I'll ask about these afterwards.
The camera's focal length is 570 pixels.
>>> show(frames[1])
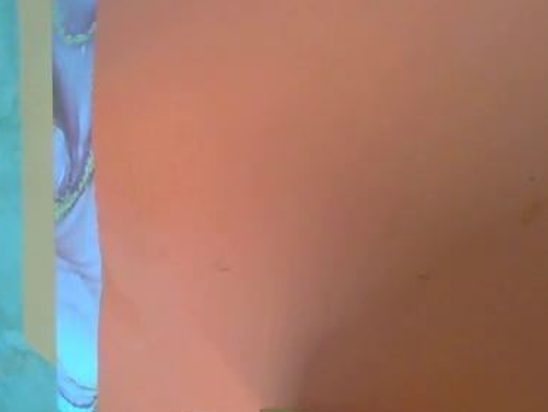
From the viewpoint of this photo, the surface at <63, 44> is 14.4 centimetres away.
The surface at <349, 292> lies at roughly 8.2 centimetres from the camera.
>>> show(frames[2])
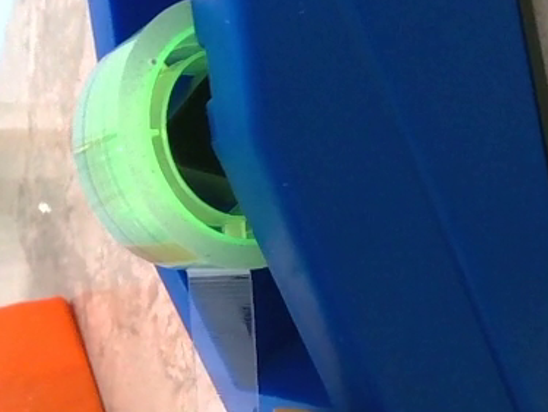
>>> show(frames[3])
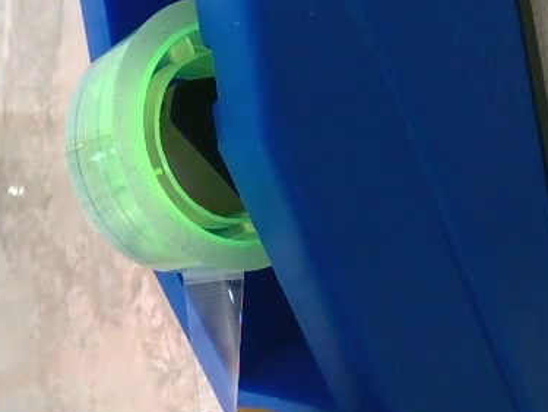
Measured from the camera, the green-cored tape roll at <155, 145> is 7.9 centimetres away.
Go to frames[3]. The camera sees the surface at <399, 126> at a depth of 8.4 centimetres.
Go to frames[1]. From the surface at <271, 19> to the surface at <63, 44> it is 7.6 centimetres.
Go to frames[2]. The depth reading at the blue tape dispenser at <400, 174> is 8.5 centimetres.
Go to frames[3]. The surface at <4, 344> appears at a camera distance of 48.9 centimetres.
